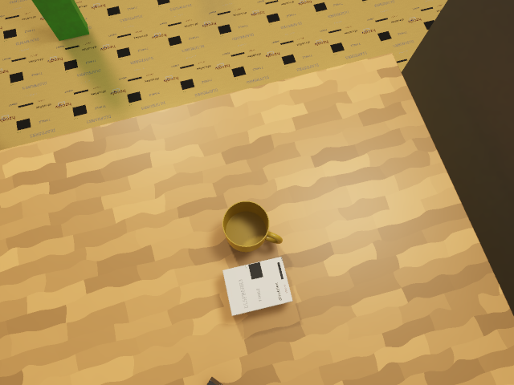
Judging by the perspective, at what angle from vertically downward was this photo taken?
About 17°
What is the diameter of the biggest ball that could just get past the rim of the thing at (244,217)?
About 83 mm
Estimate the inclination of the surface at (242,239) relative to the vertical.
About 90°
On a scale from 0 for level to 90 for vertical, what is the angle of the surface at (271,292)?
About 0°
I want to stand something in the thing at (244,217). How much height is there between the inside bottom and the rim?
About 68 mm
